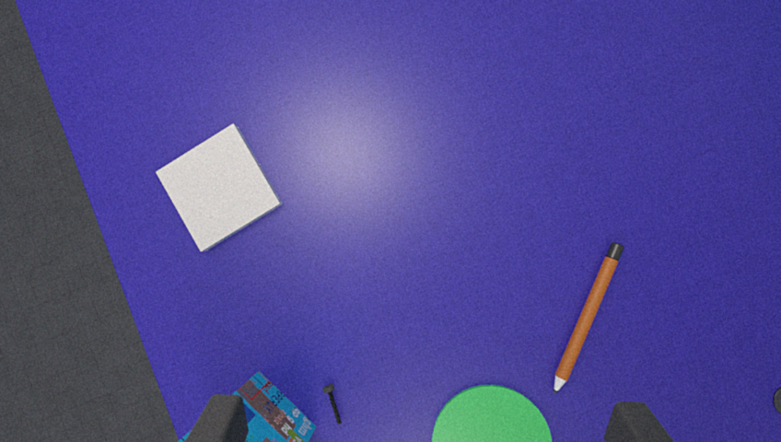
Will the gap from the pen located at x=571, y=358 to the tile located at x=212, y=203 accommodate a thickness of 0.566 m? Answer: No.
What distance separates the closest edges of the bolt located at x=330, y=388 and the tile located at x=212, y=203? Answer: 0.151 m.
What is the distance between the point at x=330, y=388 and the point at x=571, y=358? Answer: 0.196 m.
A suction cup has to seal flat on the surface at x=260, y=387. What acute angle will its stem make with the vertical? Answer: 90 degrees.
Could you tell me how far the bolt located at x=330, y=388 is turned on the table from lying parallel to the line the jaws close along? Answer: 71 degrees.
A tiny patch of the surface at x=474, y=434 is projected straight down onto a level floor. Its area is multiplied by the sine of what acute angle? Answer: 90 degrees.
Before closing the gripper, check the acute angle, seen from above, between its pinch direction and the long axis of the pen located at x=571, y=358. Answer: 68 degrees.
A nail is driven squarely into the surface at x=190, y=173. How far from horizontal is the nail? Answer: 90 degrees.
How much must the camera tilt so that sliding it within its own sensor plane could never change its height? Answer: 4 degrees.
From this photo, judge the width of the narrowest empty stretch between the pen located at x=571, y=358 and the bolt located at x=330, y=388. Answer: 0.175 m.
